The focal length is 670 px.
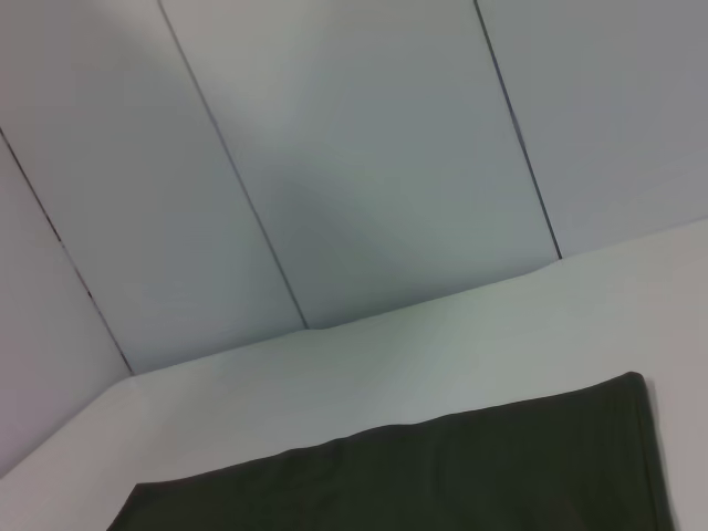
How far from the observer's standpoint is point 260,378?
91.3cm

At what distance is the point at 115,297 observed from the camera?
1.121 metres

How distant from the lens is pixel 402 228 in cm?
94.3

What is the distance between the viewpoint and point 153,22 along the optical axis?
944mm

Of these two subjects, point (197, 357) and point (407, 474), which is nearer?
point (407, 474)

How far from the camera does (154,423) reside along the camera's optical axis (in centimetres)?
91.0

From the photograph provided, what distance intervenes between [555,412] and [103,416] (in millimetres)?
728

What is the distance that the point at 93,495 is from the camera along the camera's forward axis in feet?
2.514

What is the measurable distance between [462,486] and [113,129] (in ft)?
2.541

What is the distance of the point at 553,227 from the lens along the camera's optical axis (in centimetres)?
88.3

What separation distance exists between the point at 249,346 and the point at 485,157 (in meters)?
0.479

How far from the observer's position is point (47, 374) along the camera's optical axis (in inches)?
40.65

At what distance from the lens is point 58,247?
1102mm

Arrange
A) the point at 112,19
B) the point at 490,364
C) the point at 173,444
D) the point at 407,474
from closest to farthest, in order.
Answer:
1. the point at 407,474
2. the point at 490,364
3. the point at 173,444
4. the point at 112,19

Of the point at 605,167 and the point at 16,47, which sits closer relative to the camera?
the point at 605,167

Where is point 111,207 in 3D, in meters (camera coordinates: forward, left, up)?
(1.063, 0.393, 0.094)

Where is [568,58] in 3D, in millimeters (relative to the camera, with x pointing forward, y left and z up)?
(810, -248, 251)

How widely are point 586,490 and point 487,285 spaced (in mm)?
489

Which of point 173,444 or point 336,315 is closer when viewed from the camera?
point 173,444

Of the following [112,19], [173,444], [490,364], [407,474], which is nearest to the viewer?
[407,474]

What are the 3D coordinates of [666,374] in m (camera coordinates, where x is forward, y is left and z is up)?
(0.542, -0.245, -0.086)

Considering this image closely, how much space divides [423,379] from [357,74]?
42.1 cm

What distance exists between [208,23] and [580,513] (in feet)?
2.549
